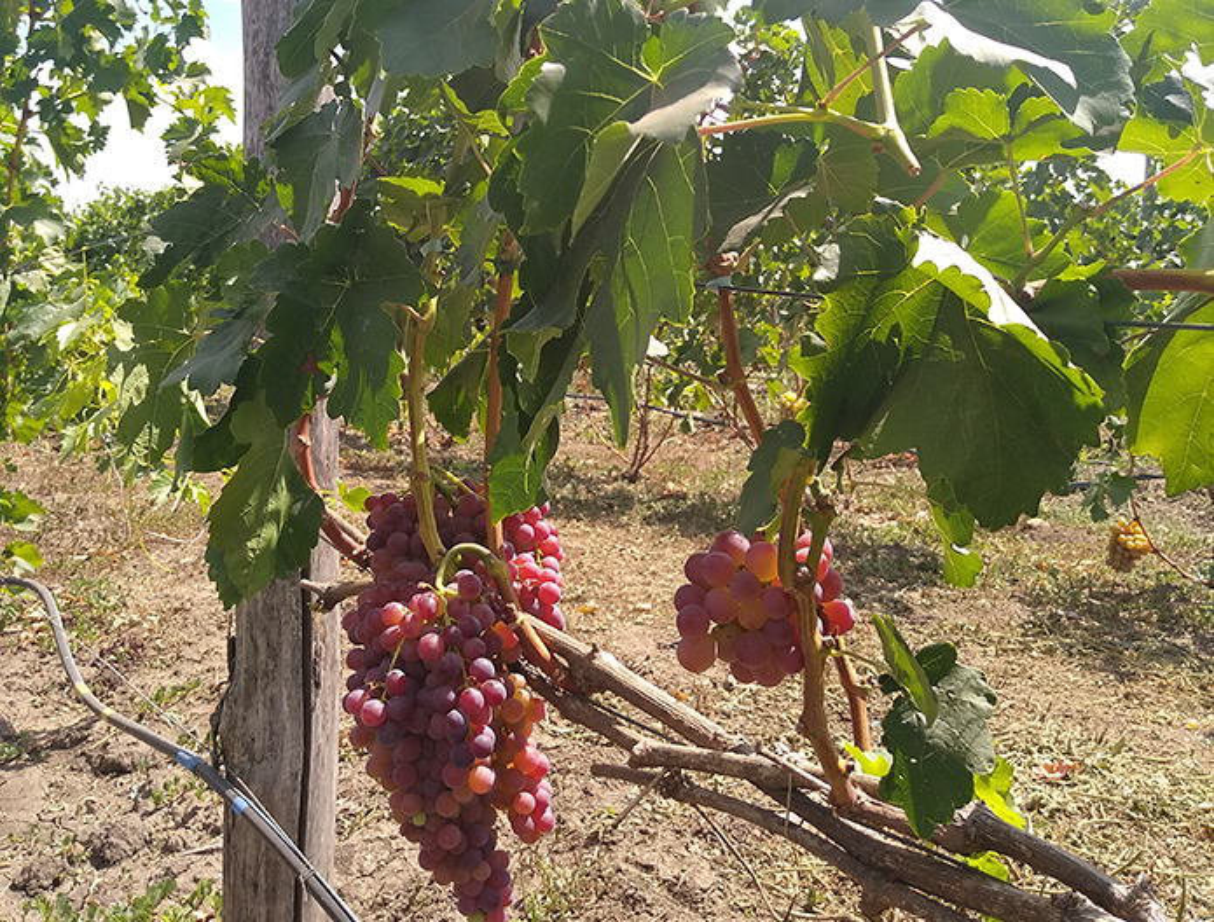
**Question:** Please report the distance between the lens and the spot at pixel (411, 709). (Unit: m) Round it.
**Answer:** 0.87 m

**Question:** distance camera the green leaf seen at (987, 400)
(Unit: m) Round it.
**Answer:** 0.58 m

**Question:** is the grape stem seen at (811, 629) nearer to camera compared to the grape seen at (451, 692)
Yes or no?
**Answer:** Yes

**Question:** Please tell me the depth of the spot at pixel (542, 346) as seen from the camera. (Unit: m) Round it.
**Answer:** 0.59 m

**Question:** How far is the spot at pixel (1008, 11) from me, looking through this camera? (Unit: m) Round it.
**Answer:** 0.53 m

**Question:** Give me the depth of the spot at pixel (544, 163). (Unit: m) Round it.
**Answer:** 0.51 m

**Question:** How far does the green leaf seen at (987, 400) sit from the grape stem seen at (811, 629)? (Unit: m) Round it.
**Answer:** 0.18 m

